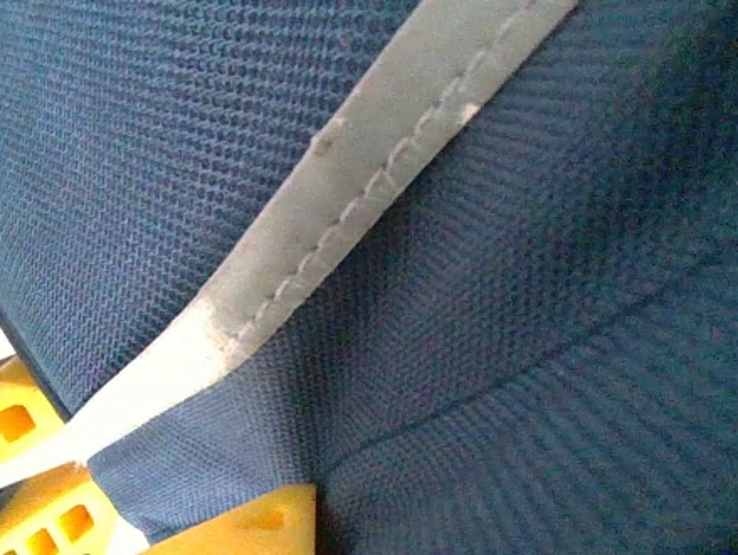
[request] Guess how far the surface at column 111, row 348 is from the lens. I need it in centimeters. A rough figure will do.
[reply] 12cm.
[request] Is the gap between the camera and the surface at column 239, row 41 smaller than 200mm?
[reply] Yes.
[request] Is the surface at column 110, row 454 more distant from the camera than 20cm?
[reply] No.
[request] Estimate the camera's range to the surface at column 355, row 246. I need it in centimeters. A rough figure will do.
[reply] 8cm.
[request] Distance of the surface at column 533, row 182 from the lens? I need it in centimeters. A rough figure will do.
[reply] 6cm.
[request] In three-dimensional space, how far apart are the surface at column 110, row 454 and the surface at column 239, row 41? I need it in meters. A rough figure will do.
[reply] 0.09m.
